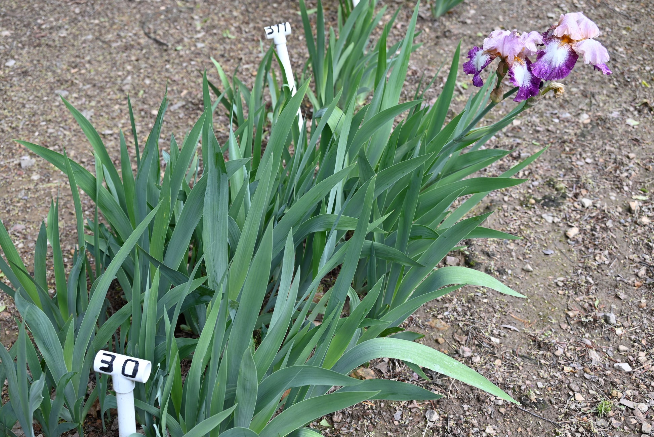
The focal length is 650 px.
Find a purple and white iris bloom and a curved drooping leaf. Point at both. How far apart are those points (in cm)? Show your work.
Purple and white iris bloom: at (510, 56), depth ≈ 91.1 cm
Curved drooping leaf: at (416, 358), depth ≈ 85.2 cm
Offset in the image plane ≈ 43.2 cm
Depth offset = 91.1 - 85.2 = 5.9 cm
Straight-line distance = √(offset in the image plane² + depth offset²) = √(43.2² + 5.9²) = 43.6 cm
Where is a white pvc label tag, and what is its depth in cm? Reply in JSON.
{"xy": [122, 366], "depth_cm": 72.6}
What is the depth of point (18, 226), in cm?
136.3
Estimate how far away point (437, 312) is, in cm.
122.0
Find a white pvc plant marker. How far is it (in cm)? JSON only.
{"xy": [283, 56], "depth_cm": 132.1}
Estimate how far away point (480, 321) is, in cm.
120.6
